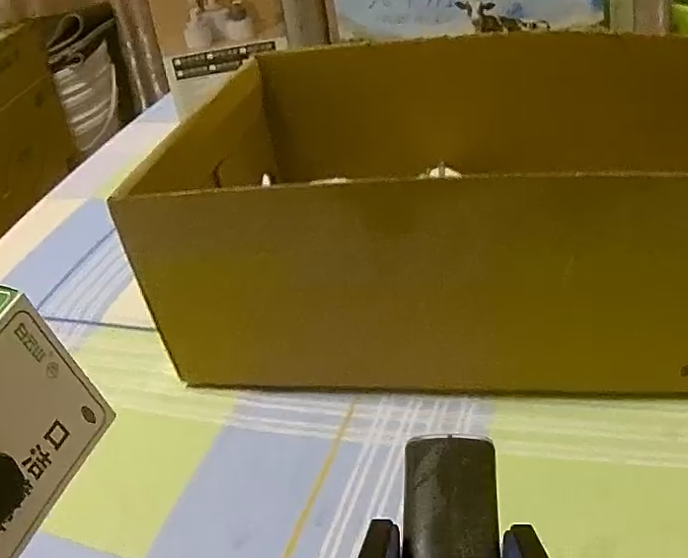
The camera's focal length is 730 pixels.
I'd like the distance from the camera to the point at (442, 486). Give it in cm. Roughly 14.9 cm from the viewpoint.
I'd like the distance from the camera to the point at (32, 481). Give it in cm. Roughly 20.0 cm from the viewpoint.
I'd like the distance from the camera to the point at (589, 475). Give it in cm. Roughly 32.5 cm from the viewpoint.
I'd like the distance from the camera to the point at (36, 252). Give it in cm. Roughly 63.1 cm from the viewpoint.
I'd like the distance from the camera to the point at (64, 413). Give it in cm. Roughly 21.3 cm from the viewpoint.
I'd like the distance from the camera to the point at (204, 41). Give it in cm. Roughly 70.7 cm from the viewpoint.
